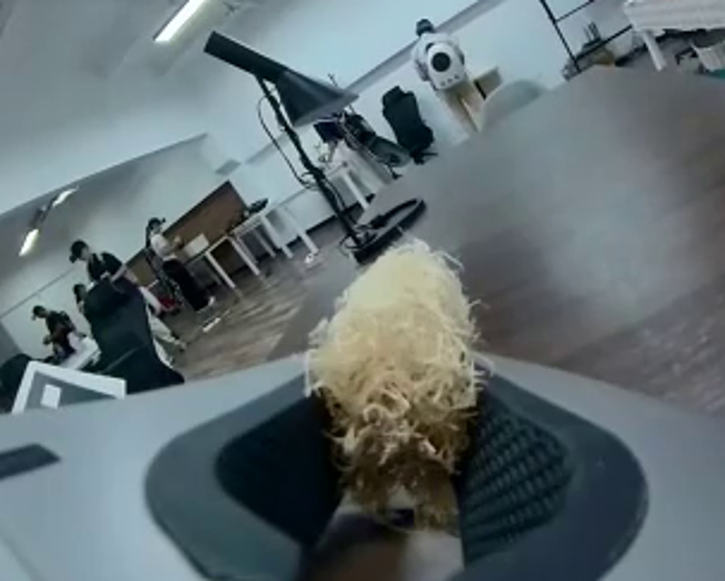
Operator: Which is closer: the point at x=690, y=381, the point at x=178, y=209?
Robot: point at x=690, y=381
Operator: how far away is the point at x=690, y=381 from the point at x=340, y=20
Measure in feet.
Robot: 15.2
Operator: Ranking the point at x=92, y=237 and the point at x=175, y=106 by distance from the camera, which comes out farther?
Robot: point at x=92, y=237
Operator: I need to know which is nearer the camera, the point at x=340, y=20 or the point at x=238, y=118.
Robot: point at x=340, y=20
